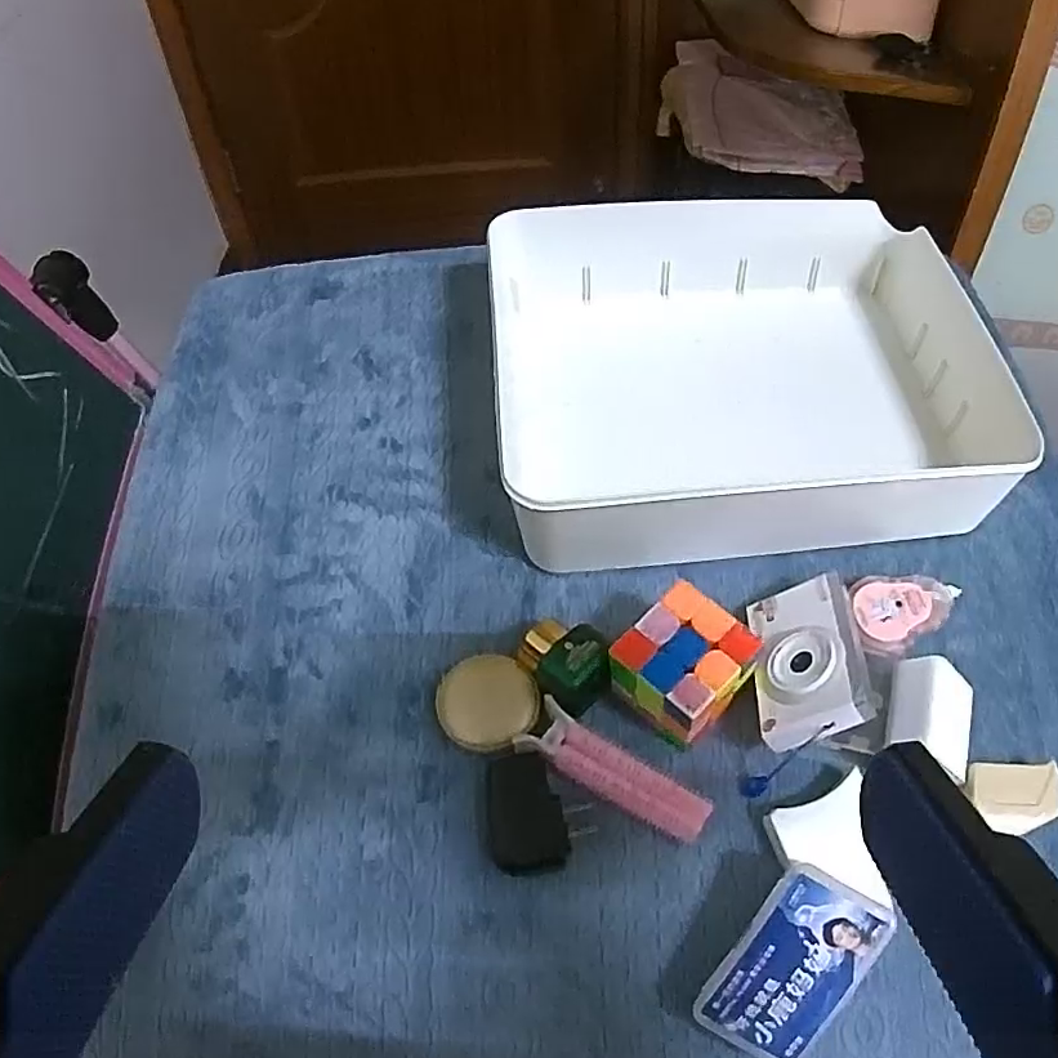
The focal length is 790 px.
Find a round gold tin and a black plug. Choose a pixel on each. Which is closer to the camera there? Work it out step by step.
Round gold tin: pixel (485, 701), depth ≈ 40.0 cm
Black plug: pixel (527, 817), depth ≈ 35.9 cm
Depths: 35.9 < 40.0
Closer to the camera: black plug
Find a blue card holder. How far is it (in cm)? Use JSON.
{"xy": [794, 961], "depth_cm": 29.5}
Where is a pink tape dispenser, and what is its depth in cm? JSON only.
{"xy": [897, 611], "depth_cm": 41.0}
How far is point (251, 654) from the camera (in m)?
0.434
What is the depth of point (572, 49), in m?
1.236
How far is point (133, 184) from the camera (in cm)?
115.0
